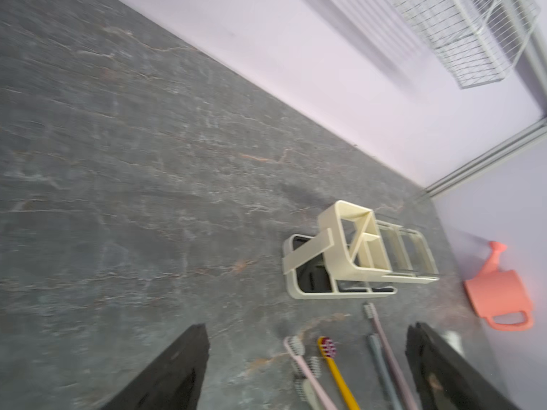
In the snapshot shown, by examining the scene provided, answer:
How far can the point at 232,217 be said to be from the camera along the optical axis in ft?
1.085

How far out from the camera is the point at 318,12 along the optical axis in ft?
1.414

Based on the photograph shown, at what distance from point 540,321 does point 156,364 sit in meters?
0.855

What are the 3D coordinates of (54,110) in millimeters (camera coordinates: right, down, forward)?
(-222, -91, 278)

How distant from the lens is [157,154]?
1.037 ft

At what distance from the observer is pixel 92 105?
11.87 inches

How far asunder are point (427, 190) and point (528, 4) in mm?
550

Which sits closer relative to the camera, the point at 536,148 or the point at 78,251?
the point at 78,251

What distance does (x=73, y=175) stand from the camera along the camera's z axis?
0.851 feet

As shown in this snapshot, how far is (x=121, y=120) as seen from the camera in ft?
1.022

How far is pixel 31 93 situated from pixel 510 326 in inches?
37.56

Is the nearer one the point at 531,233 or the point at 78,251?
the point at 78,251

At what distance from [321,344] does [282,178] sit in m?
0.241

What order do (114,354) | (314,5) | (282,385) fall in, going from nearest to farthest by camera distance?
(114,354) → (282,385) → (314,5)

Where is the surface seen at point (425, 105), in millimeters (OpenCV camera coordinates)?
(389, -239, 571)

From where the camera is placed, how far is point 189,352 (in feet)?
0.302

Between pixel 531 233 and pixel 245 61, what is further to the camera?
pixel 531 233

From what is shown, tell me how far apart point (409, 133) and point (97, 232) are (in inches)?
27.90

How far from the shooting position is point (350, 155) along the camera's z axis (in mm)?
591

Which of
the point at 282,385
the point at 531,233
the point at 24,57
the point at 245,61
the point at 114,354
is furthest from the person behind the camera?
the point at 531,233

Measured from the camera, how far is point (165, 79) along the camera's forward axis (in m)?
0.379

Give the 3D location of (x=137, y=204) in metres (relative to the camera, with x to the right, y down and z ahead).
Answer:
(-0.141, -0.001, 0.277)

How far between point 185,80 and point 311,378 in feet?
1.397
